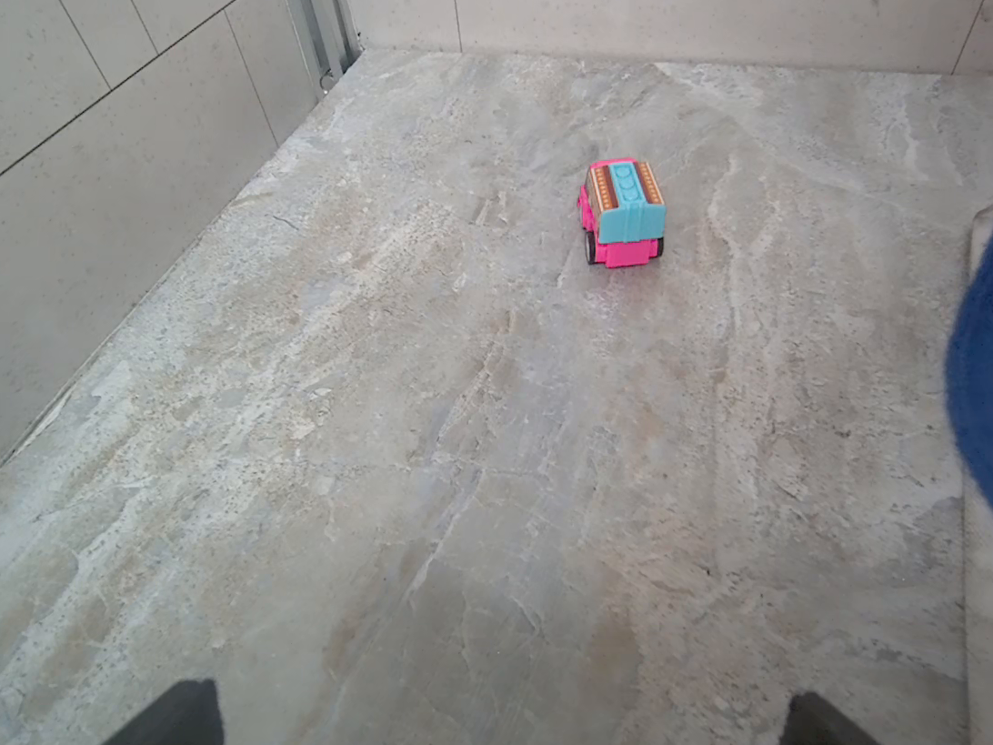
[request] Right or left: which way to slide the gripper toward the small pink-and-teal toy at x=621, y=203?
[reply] right
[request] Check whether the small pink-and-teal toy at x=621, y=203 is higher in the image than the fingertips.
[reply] yes
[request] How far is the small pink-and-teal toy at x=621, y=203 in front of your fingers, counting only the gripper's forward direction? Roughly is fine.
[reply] 16 centimetres
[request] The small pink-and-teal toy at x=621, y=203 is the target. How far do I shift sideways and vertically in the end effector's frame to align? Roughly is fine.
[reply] right by 4 centimetres; up by 3 centimetres
